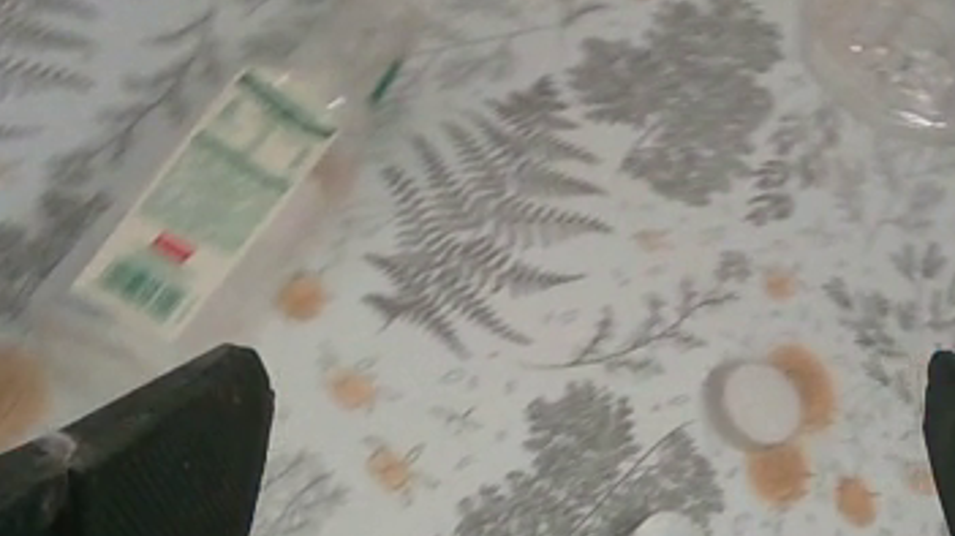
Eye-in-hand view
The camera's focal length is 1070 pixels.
Laterally, the bottle at 929,31 lies away from the gripper tips by 7.9 centimetres right.
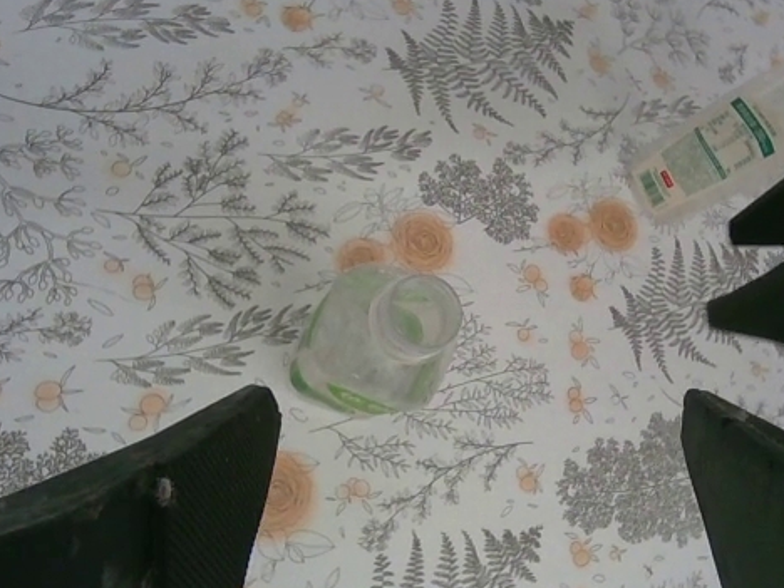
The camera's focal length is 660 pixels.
Laterally, the labelled bottle at 758,133 lies away from the gripper tips by 16.6 centimetres right.
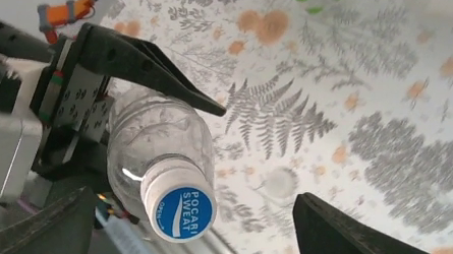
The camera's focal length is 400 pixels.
Laterally, the white bottle cap lies away from the gripper tips by 0.6 centimetres left.
